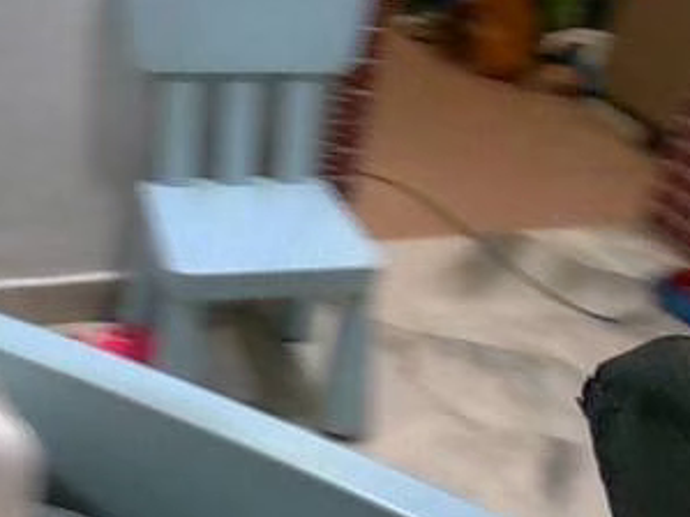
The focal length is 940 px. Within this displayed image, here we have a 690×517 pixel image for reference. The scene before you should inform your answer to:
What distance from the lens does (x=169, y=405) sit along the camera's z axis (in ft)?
1.25

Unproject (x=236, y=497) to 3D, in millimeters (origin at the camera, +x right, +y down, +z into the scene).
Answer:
(-45, 98, 376)

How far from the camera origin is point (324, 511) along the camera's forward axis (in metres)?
0.37

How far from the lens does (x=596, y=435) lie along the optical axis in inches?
4.22

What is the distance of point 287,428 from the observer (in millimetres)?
389

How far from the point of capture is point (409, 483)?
0.38 meters

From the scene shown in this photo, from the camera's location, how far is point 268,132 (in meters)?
1.42

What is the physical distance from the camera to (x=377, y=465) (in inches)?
15.05

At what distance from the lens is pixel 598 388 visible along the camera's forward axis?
107 millimetres

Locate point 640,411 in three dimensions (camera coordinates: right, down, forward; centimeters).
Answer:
(2.9, 1.5, 9.6)

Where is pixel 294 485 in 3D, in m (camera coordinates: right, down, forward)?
(-0.021, 0.091, 0.367)

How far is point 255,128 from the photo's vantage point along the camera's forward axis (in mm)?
1386
